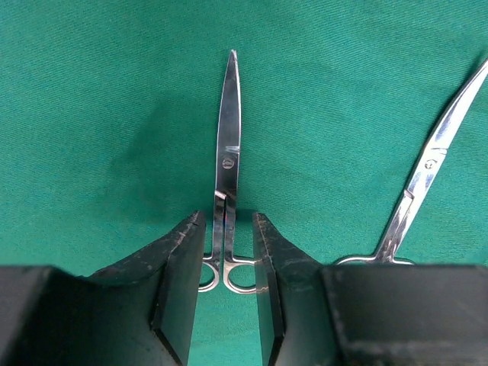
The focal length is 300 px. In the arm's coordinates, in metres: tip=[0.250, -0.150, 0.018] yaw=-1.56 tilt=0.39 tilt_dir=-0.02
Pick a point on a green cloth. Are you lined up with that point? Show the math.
Green cloth: at (110, 84)
Spot straight below the gripper: (227, 217)
Error right in the image: about -0.045 m
Error up in the image: about 0.064 m
Image right, in the arm's axes = (cos(yaw), sin(yaw)) = (cos(-1.56), sin(-1.56)) = (0.011, -1.000)
Image up, in the arm's axes = (-sin(yaw), cos(yaw)) = (1.000, 0.011)
Move = error right * image right + error up * image up = -0.045 * (0.011, -1.000) + 0.064 * (1.000, 0.011) = (0.064, 0.046) m
New position = tip + move = (0.250, -0.150) + (0.064, 0.046) = (0.314, -0.104) m
Length of the move = sqrt(0.064^2 + 0.046^2) = 0.079 m
Lined up (within 0.02 m)? 0.079 >= 0.02, so no
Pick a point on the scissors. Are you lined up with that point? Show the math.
Scissors: at (229, 116)
Spot straight below the gripper: (227, 217)
Error right in the image: about 0.003 m
Error up in the image: about 0.052 m
Image right, in the arm's axes = (cos(yaw), sin(yaw)) = (cos(-1.56), sin(-1.56)) = (0.011, -1.000)
Image up, in the arm's axes = (-sin(yaw), cos(yaw)) = (1.000, 0.011)
Move = error right * image right + error up * image up = 0.003 * (0.011, -1.000) + 0.052 * (1.000, 0.011) = (0.052, -0.002) m
New position = tip + move = (0.250, -0.150) + (0.052, -0.002) = (0.302, -0.152) m
Length of the move = sqrt(0.052^2 + (-0.002)^2) = 0.052 m
Lined up (within 0.02 m)? 0.052 >= 0.02, so no
